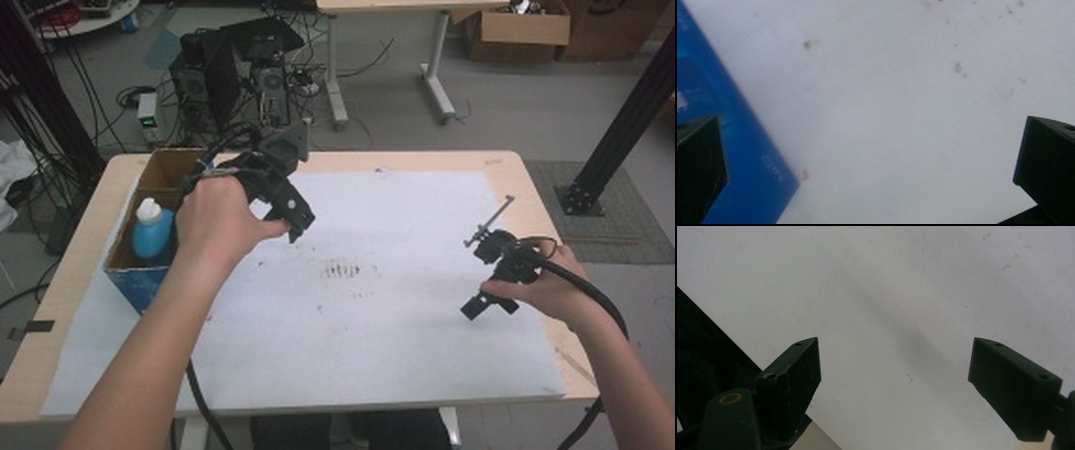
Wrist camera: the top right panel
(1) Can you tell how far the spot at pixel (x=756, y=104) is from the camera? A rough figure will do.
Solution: Estimated at 29cm.
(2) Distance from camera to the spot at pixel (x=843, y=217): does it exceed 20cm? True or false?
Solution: True
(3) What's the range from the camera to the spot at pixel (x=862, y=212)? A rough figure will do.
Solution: Around 32cm.
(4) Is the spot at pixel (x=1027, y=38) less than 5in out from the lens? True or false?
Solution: False
